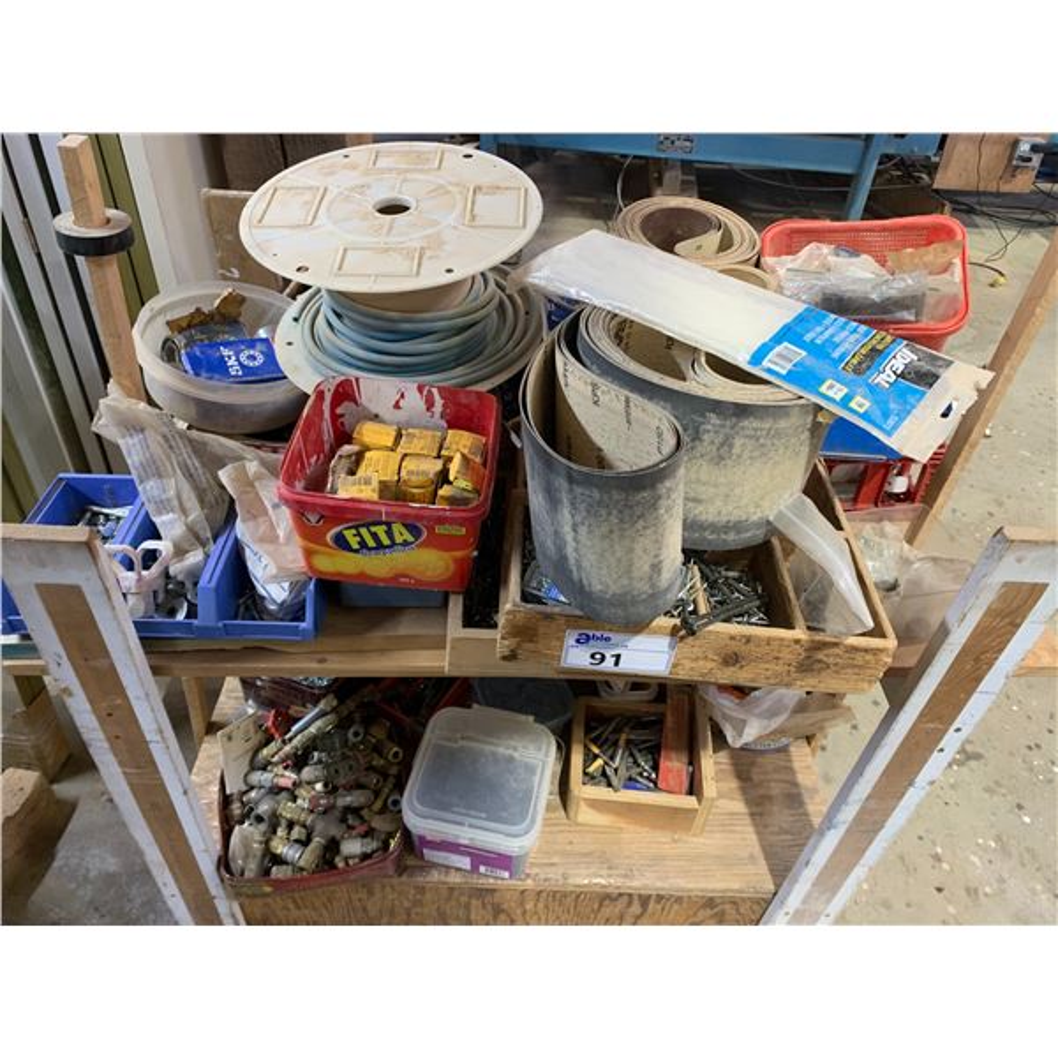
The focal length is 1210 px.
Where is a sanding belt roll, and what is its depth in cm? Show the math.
Location: (649, 461)
Edge pixels: (533, 538), (766, 383)
Size in pixels = √((766 − 533)² + (538 − 383)²) = 280 px
True size ≈ 23.4 cm
Distance = focal length × true size / size in pixels = 1210 × 23.4 / 280 = 101.1 cm
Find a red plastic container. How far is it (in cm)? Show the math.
Location: (383, 522)
Edge pixels: (376, 379), (392, 584)
Size in pixels = √((392 − 376)² + (584 − 379)²) = 206 px
True size ≈ 18.9 cm
Distance = focal length × true size / size in pixels = 1210 × 18.9 / 206 = 111.0 cm
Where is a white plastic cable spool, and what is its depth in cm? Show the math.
Location: (390, 217)
Edge pixels: (238, 228), (542, 203)
Size in pixels = √((542 − 238)² + (228 − 203)²) = 305 px
True size ≈ 30.1 cm
Distance = focal length × true size / size in pixels = 1210 × 30.1 / 305 = 119.4 cm
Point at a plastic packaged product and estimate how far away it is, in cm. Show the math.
Location: (773, 337)
Edge pixels: (543, 253), (963, 411)
Size in pixels = √((963 − 543)² + (411 − 253)²) = 449 px
True size ≈ 38.1 cm
Distance = focal length × true size / size in pixels = 1210 × 38.1 / 449 = 102.7 cm
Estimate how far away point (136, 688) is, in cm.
109.5
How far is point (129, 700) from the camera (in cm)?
110.7
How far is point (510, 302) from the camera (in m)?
1.307
